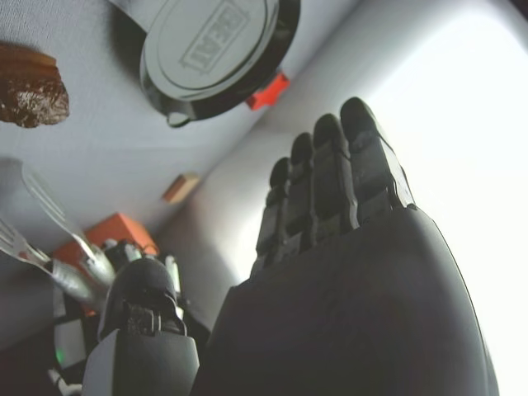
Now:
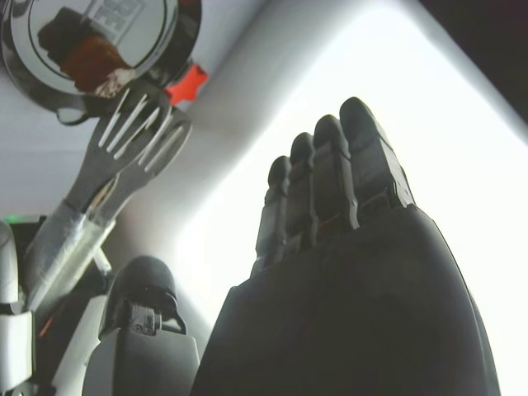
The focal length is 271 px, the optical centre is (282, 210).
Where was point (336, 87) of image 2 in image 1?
[416, 94]
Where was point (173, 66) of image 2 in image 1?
[263, 75]
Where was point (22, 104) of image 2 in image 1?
[140, 107]
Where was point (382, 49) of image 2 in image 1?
[471, 57]
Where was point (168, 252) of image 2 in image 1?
[232, 243]
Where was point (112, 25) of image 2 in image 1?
[220, 39]
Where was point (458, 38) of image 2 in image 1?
out of view
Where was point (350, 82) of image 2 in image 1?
[432, 91]
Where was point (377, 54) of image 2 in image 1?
[465, 62]
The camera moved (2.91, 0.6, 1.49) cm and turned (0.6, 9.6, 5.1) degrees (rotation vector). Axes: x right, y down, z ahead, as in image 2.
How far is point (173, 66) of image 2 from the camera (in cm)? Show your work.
In image 1: (263, 75)
Lens distortion: small
Without the rotation = (263, 75) rotated by (-0.6, -9.6, -5.1) degrees = (204, 79)
Disparity in x = 204 - 173 = 31 px
Pixels from centre = 204 - 282 = -78 px
Depth = (focal length × move right - pixels from centre × move ahead) / disparity = (271 × 2.91 - (-78) × 1.49) / 31 = (788.61 - (-116.22)) / 31 = 904.83 / 31 = 29.2 cm
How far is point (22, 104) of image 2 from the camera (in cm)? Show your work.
In image 1: (140, 107)
Lens distortion: too large to triangulate
Depth by eye ≈ 21.4 cm
